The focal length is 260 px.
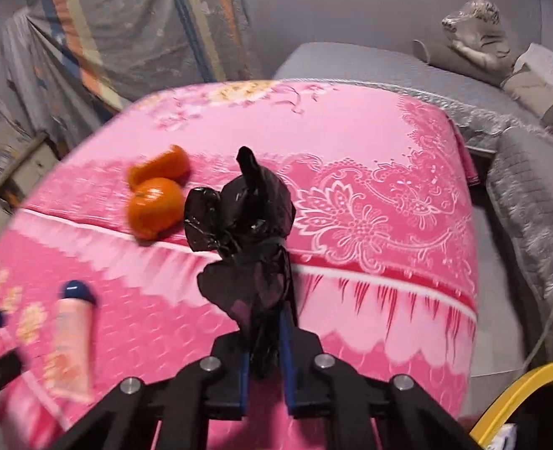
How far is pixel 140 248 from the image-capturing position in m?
0.21

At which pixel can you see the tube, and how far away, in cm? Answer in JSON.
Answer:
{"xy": [73, 334], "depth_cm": 13.7}

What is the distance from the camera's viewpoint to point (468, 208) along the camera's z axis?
0.21 metres

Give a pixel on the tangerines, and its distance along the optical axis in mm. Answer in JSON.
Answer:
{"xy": [157, 208], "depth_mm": 208}

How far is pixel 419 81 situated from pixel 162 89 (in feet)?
4.44

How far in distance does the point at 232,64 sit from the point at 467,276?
4.577 ft

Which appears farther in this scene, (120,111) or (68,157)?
(120,111)

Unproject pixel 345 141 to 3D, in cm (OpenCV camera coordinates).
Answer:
(7.6, -9.3, 26.6)

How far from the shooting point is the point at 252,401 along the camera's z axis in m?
0.11

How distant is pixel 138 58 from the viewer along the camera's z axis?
1.13 meters

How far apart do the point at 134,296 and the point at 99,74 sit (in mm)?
1814

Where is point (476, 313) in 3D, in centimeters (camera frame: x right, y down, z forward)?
(16.0, 6.4, 14.8)

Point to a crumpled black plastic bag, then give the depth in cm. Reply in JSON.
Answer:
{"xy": [243, 233], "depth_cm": 12.1}

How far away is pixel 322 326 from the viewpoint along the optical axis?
0.450 feet

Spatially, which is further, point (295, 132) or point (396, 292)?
point (295, 132)

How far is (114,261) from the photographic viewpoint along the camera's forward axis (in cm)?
20.3

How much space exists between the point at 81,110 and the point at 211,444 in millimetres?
2191

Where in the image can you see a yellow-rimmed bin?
(536, 401)

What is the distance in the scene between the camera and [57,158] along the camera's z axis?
1785 millimetres

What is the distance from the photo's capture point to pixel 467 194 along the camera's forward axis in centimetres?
22.9

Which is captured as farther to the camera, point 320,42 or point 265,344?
point 320,42
